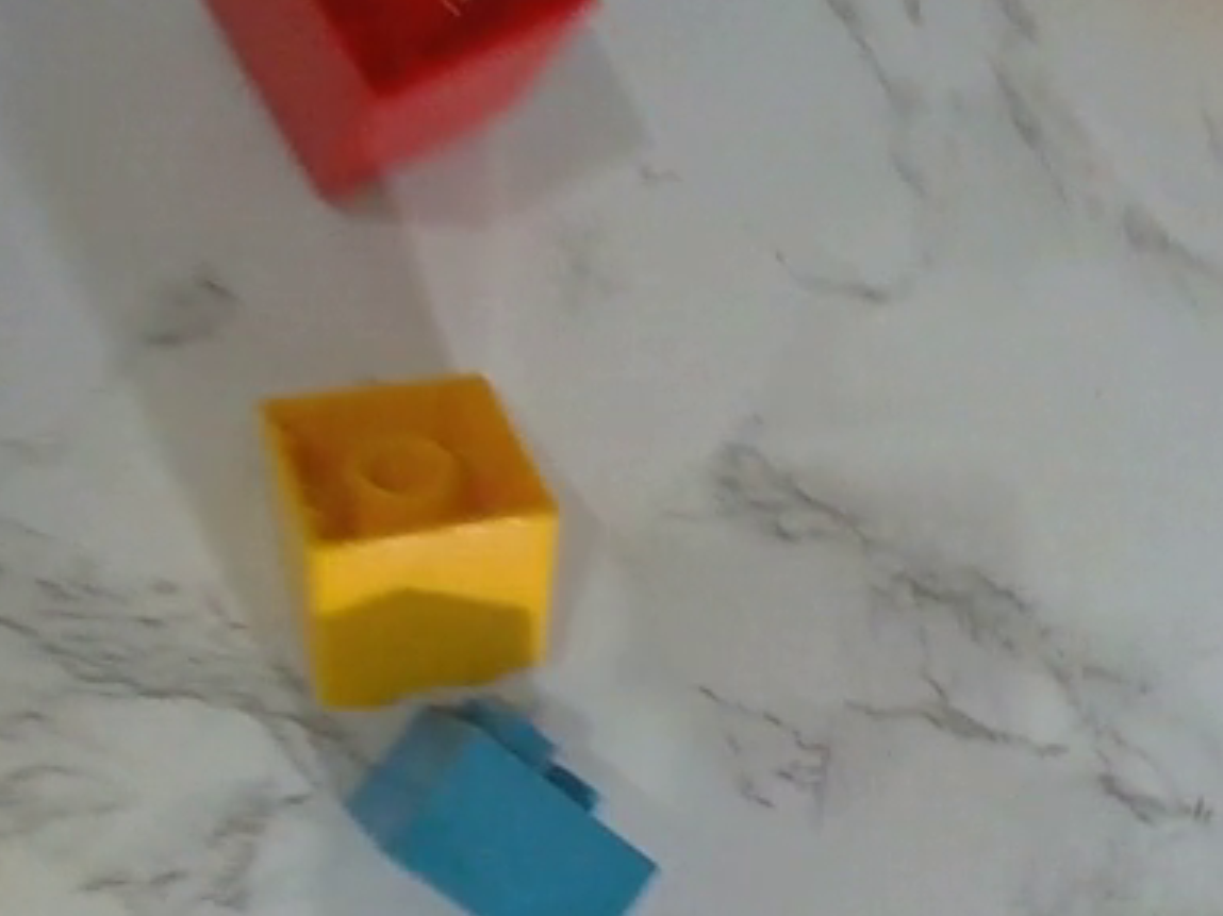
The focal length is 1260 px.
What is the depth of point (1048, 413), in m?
0.23
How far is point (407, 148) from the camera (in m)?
0.17
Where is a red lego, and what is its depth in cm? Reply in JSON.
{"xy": [387, 4], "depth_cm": 13.9}
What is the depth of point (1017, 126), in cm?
22.1
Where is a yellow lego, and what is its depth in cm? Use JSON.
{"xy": [416, 512], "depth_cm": 15.5}
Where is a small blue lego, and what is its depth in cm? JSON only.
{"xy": [474, 802], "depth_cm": 15.5}
